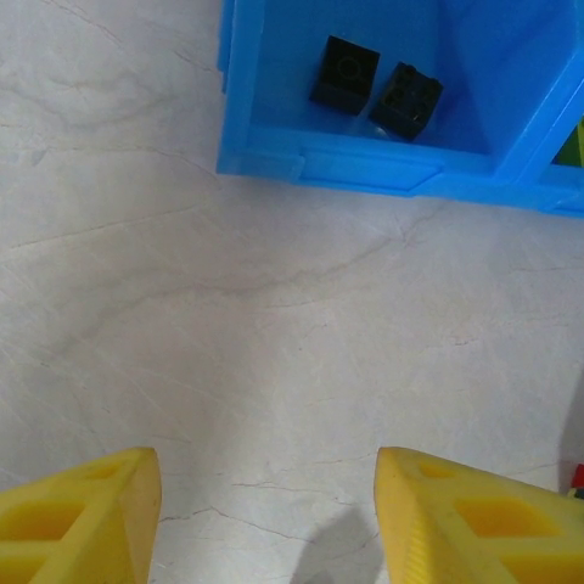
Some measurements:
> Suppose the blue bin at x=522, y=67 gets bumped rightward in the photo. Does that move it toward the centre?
no
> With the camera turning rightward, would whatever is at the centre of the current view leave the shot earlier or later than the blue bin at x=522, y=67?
earlier
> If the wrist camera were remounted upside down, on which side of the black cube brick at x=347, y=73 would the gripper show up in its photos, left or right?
right
